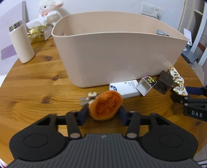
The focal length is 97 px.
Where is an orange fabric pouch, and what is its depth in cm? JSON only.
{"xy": [105, 106], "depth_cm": 13.7}
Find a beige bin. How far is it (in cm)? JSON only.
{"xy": [116, 54], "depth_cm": 13.1}
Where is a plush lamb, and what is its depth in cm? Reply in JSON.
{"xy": [49, 10], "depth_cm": 33.8}
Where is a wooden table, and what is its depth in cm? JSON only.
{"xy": [32, 82], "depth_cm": 20.3}
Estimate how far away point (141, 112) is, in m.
0.165
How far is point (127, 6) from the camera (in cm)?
45.0
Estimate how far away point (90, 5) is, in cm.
44.0
